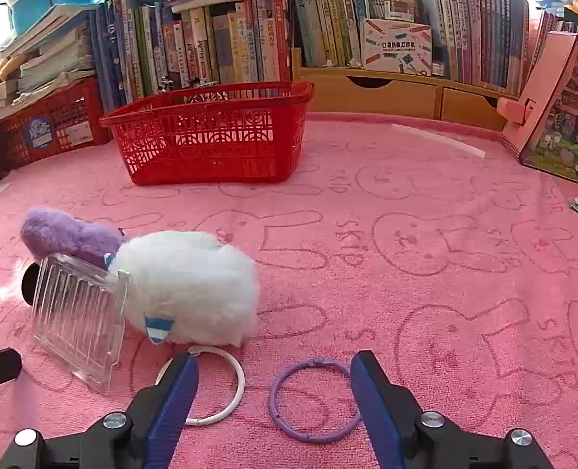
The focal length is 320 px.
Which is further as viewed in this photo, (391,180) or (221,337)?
(391,180)

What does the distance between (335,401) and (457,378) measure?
0.064 meters

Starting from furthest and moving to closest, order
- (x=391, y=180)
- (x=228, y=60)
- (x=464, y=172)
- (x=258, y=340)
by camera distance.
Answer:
(x=228, y=60)
(x=464, y=172)
(x=391, y=180)
(x=258, y=340)

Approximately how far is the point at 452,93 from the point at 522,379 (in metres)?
0.490

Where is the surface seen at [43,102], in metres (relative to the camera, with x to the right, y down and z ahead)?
(-0.494, -0.294, 0.480)

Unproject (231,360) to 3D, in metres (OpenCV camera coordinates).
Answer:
(-0.028, 0.060, 0.144)

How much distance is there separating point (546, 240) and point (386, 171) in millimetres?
182

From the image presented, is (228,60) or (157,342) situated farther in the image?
(228,60)

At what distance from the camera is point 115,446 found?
56 millimetres

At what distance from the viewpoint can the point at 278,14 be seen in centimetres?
43.5

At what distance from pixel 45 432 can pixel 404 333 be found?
19.8 centimetres

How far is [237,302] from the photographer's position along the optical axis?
14.4cm

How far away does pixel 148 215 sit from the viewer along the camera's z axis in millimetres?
270

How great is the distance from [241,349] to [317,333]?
0.131ft

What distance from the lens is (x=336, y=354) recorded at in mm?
149

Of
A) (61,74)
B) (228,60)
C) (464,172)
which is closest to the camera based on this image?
(464,172)

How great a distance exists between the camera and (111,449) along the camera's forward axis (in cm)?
5.3

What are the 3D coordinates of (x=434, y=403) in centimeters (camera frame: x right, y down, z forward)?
(6.8, 7.5, 12.2)

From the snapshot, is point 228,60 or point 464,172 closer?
point 464,172

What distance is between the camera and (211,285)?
0.456 ft

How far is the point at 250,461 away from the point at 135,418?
0.206ft

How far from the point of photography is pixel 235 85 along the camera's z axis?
0.376 m

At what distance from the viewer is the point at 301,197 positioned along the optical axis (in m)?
0.282
